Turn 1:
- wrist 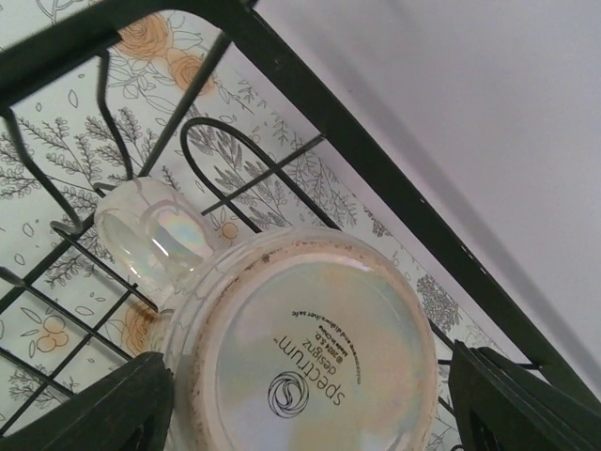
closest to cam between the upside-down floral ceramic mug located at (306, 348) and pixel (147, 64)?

upside-down floral ceramic mug located at (306, 348)

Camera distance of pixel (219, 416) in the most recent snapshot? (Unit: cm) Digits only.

10.1

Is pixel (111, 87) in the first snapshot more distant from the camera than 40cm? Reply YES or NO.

NO

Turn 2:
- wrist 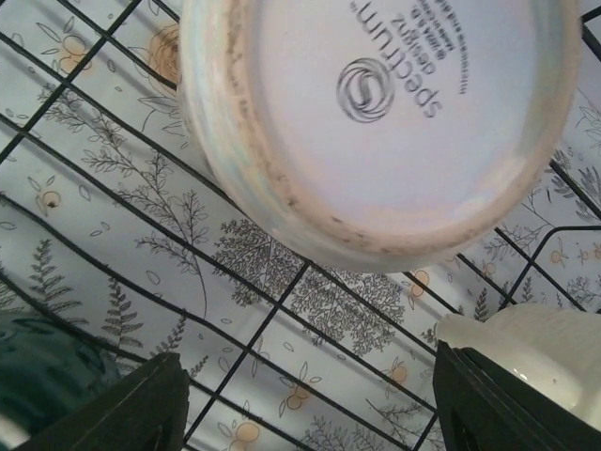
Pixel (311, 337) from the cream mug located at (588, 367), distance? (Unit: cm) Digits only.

13.1

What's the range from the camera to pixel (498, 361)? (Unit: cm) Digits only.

16.7

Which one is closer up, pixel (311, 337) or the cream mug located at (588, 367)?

cream mug located at (588, 367)

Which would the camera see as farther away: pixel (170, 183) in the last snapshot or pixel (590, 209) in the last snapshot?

pixel (590, 209) in the last snapshot

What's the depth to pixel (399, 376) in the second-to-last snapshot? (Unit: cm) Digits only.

12.3

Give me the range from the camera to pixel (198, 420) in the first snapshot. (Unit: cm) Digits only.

9.8

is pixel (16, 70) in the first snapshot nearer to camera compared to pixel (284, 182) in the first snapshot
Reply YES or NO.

YES

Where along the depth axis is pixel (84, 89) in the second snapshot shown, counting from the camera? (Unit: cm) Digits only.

19.1

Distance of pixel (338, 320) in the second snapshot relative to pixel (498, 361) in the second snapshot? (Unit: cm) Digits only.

8.9

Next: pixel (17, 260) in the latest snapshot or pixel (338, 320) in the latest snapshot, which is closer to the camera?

pixel (17, 260) in the latest snapshot

